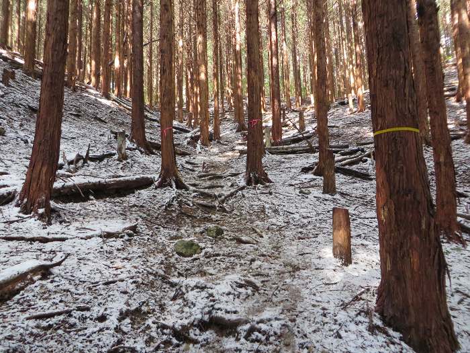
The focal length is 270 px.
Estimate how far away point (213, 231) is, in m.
4.887
